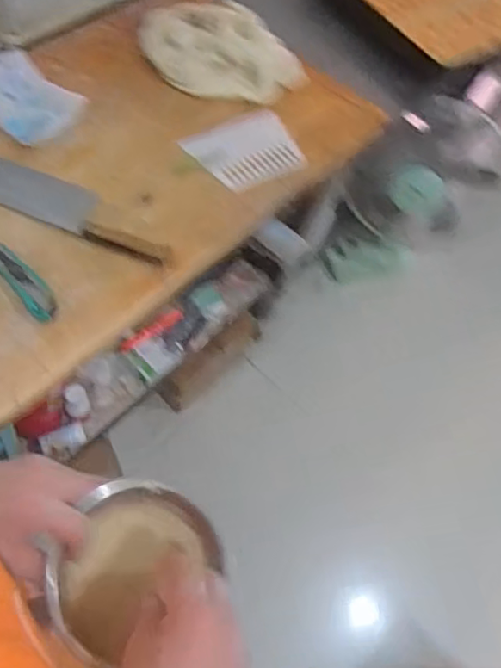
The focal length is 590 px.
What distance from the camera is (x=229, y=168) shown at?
0.829 metres

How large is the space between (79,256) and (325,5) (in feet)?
2.988

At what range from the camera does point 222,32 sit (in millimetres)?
927

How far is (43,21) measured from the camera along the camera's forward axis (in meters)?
0.889

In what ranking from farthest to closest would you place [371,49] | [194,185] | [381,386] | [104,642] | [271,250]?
[381,386] > [371,49] > [271,250] > [194,185] > [104,642]

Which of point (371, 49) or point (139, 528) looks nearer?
point (139, 528)

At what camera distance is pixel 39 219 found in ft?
2.428

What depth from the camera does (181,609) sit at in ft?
1.172

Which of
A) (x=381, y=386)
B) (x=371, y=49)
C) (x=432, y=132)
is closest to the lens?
(x=371, y=49)

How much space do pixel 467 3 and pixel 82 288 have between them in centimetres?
99.4

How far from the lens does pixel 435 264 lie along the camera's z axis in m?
1.689

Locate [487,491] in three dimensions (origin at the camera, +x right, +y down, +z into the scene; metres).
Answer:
(0.873, 0.589, 2.343)

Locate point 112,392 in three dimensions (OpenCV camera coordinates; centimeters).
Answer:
(-27.3, 11.3, 112.8)

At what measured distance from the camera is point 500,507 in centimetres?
232.2

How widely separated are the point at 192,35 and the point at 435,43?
0.504m

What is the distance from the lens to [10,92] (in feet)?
2.696

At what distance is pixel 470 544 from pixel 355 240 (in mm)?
1368

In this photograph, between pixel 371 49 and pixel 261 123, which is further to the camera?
pixel 371 49

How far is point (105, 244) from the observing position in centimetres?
72.8

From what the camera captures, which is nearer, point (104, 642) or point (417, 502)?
point (104, 642)

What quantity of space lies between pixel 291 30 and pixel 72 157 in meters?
0.772

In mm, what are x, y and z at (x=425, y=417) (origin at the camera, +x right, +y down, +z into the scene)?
(661, 317, 2378)

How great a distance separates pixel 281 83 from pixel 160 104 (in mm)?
194
